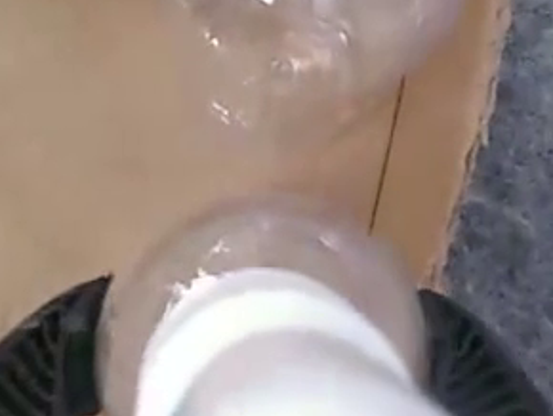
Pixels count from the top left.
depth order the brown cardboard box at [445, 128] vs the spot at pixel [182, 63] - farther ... spot at pixel [182, 63]
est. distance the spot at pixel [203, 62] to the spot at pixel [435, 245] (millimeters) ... 78
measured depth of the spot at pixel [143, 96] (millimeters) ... 198
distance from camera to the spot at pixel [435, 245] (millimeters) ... 150
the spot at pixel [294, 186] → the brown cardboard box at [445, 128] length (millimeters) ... 46
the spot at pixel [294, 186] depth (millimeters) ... 198
